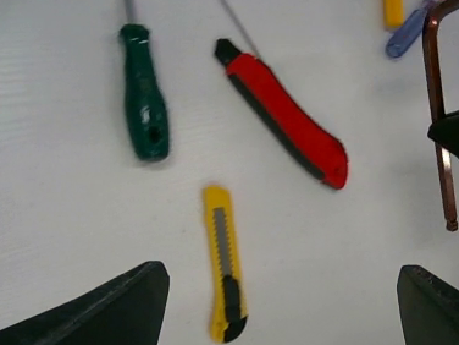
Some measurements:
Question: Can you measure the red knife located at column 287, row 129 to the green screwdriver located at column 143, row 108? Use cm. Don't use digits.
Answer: Twelve centimetres.

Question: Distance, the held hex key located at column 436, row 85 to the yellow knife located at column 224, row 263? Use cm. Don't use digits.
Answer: Twenty-one centimetres.

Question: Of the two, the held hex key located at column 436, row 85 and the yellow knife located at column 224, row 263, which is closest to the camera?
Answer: The held hex key.

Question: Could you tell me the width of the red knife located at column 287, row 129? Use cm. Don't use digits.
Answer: Three centimetres.

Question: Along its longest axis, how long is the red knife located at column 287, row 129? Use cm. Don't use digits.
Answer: Sixteen centimetres.

